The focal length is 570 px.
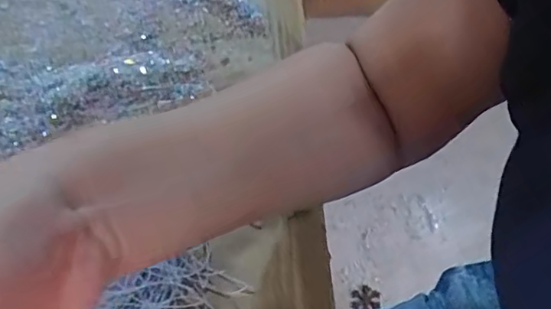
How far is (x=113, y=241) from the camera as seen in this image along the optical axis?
8.94 inches

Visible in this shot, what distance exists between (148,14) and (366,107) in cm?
26.5

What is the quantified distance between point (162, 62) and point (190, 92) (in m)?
0.039

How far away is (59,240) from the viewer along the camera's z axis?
0.681 feet

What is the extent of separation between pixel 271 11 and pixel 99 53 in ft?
0.487

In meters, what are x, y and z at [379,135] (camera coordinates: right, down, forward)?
(0.058, -0.010, 0.315)

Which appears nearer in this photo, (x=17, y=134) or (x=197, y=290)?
(x=197, y=290)

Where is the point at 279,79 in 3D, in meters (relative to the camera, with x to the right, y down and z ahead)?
(0.003, -0.043, 0.323)

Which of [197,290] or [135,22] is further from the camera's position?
[135,22]

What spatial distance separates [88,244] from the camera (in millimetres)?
217

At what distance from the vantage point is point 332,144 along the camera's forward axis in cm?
30.4

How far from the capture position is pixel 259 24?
48.7 centimetres

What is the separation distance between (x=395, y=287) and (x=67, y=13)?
827 millimetres

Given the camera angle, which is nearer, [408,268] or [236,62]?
[236,62]

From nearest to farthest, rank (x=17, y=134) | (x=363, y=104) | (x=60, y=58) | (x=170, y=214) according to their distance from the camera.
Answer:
(x=170, y=214), (x=363, y=104), (x=17, y=134), (x=60, y=58)

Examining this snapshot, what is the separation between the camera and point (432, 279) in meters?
1.132

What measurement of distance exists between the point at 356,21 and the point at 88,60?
112.7cm

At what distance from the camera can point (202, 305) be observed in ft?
1.121

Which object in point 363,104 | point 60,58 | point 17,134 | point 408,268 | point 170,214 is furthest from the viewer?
point 408,268

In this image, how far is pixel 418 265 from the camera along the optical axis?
1132mm

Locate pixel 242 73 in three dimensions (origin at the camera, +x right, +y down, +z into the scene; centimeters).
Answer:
(-2.6, -6.6, 46.1)

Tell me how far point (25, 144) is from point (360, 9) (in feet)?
3.972

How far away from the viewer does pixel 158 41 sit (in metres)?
0.481
